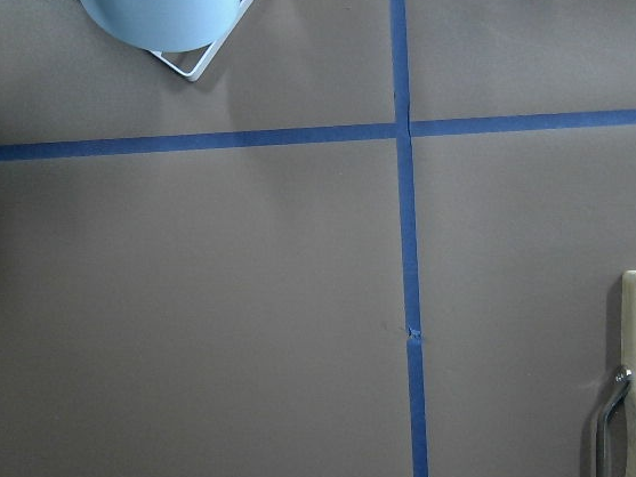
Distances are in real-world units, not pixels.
1. How far do you reckon the spot at pixel (254, 435) is from the spot at pixel (427, 35)?
283 millimeters
2. Distance from the spot at pixel (471, 10) to the spot at pixel (596, 120)?
108 millimeters
3. Camera distance of the spot at pixel (427, 35)?
342 millimeters
